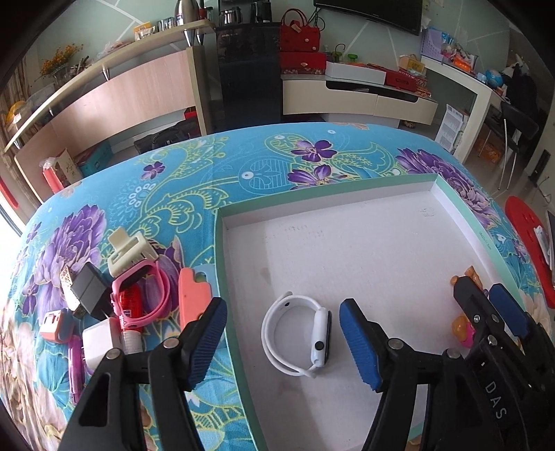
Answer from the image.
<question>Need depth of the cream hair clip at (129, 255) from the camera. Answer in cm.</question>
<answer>16.4 centimeters</answer>
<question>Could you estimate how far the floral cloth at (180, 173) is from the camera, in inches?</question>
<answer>10.4 inches</answer>
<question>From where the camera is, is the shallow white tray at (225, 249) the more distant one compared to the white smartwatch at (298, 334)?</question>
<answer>Yes</answer>
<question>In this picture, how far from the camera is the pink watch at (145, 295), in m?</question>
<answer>0.174 meters</answer>
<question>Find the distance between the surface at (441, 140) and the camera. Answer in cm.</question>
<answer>119.3 centimeters</answer>
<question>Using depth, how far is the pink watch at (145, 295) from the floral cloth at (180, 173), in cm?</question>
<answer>17.5 centimeters</answer>
